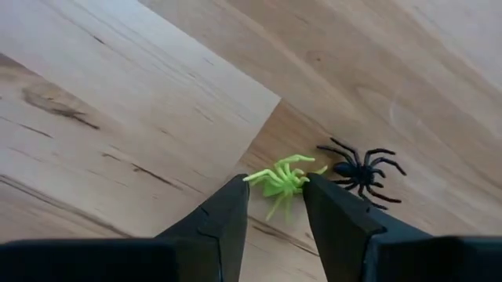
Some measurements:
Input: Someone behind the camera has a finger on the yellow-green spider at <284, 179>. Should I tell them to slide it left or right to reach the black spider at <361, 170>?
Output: Right.
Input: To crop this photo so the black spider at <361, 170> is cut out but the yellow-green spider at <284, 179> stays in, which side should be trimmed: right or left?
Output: Right.
